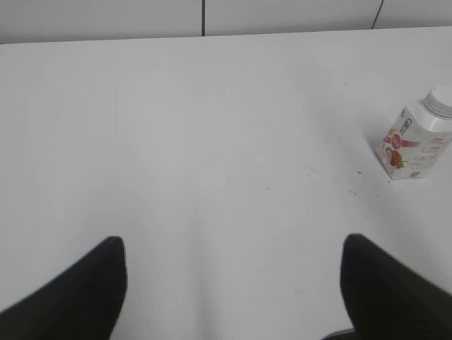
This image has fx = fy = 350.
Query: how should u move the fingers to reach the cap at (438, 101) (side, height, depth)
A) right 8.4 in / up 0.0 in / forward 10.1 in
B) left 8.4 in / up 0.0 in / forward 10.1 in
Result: A
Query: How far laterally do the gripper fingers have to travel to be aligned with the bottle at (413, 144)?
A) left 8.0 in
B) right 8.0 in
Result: B
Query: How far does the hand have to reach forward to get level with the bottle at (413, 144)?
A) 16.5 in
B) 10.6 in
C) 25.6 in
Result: B
